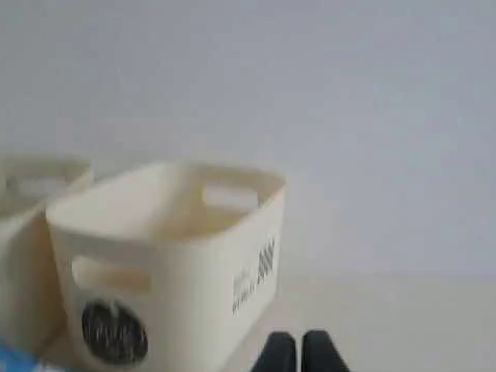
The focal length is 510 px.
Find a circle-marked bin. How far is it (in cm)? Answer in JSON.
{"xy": [166, 250], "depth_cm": 41.0}
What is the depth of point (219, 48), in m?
0.606
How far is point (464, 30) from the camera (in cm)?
59.3
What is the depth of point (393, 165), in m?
0.653
